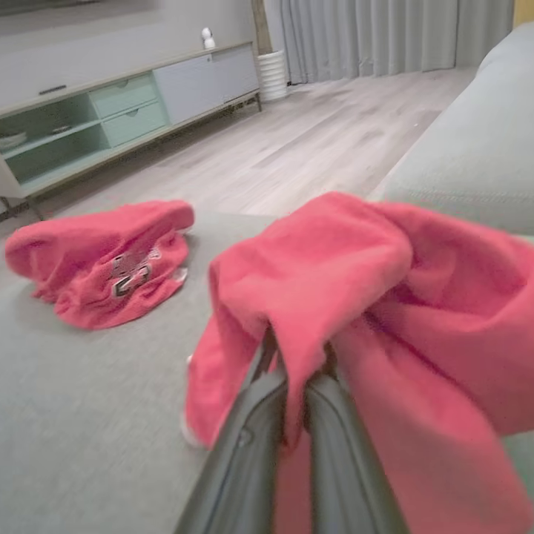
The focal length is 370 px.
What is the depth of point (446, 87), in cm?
252.2
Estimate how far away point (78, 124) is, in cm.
191.4
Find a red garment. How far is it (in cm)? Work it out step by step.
Position in the image: (100, 260)
Edges: (95, 214), (116, 324)
Size in pixels = sqrt((116 - 95)^2 + (324 - 214)^2) = 112 px
Physical size: about 10.8 cm
Depth = focal length * physical size / size in pixels = 370 * 10.8 / 112 = 35.7 cm
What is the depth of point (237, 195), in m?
1.59
